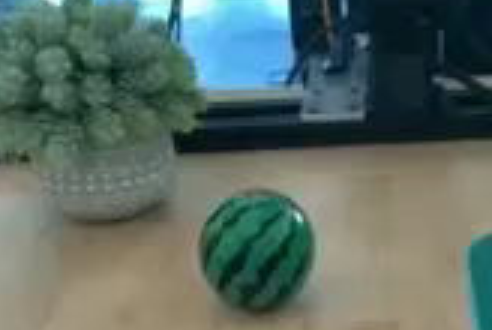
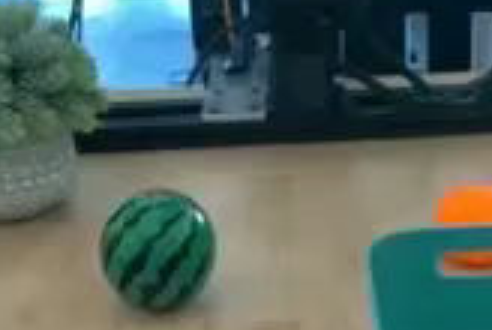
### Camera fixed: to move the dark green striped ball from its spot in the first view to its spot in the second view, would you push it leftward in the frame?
yes

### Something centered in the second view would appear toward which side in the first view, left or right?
right

